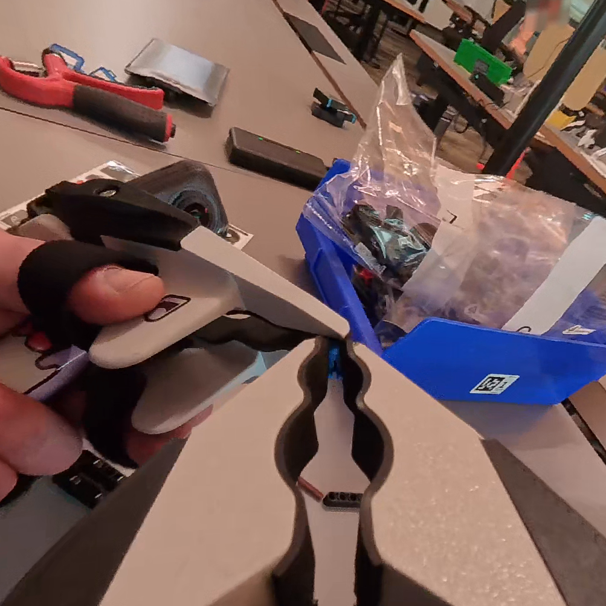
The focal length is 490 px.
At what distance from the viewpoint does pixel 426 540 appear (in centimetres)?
6.7

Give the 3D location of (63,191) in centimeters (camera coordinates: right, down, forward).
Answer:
(-8.6, -3.7, 19.6)

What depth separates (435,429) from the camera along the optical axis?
92mm

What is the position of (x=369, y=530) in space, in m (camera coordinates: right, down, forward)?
(0.011, 0.036, 0.070)

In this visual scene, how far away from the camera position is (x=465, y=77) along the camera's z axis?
8.629 feet

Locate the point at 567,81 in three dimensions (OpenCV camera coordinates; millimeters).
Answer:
(487, -385, 944)

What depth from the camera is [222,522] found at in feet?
0.238

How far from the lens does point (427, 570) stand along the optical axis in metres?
0.063

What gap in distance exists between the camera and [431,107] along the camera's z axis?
3.328 meters

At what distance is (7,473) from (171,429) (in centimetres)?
5.6

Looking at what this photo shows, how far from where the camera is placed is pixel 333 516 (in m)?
0.300

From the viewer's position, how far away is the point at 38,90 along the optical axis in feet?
1.763

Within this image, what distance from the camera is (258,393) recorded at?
0.349 ft
